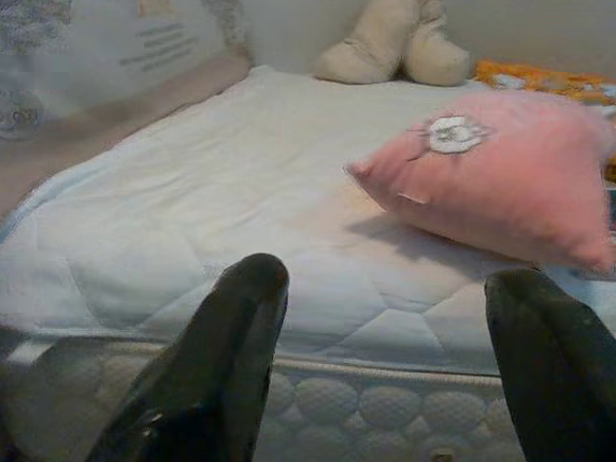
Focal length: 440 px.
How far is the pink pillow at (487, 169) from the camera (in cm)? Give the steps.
Physical size ≈ 23.0 cm
Opposite edges: (376, 152), (603, 187)
Size in the image = √((603 − 376)² + (187 − 152)²) = 230 px
Distance from the camera = focal length × physical size ÷ size in the image = 440 × 23.0 ÷ 230 = 44.0 cm
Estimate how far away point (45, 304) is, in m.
0.442
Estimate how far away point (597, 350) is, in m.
0.066
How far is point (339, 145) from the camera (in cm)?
78.7
